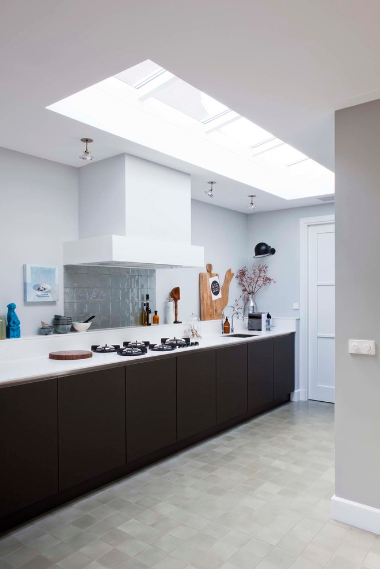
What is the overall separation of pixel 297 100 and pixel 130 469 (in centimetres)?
276

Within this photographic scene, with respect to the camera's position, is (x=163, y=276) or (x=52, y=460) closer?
(x=52, y=460)

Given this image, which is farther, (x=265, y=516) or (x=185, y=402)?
(x=185, y=402)

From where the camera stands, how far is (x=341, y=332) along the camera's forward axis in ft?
8.64

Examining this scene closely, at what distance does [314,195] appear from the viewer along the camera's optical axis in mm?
4898

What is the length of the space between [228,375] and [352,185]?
2.26 m

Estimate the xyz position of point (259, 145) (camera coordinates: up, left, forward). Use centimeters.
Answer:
(135, -67, 421)

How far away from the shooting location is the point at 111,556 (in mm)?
2213

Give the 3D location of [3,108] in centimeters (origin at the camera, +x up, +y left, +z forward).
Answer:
(105, 111, 259)

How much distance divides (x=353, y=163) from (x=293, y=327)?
3.19 m

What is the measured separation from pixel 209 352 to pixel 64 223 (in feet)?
5.62

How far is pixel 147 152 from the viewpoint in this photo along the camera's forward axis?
344 centimetres

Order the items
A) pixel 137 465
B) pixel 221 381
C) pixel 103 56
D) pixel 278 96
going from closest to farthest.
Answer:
pixel 103 56 → pixel 278 96 → pixel 137 465 → pixel 221 381

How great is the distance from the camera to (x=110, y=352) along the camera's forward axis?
3473 mm

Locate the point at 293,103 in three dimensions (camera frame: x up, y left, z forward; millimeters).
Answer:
(1052, -598, 2520)

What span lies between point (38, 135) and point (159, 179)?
1099 mm

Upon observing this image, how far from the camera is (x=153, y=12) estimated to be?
1.74 metres

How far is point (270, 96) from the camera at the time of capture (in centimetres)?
245

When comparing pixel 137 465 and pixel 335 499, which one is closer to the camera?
pixel 335 499

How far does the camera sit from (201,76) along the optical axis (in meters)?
2.24

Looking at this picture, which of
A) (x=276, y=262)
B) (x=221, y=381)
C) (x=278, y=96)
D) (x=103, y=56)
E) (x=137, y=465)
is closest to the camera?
(x=103, y=56)

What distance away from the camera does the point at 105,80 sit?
299cm

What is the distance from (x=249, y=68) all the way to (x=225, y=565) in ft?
8.05
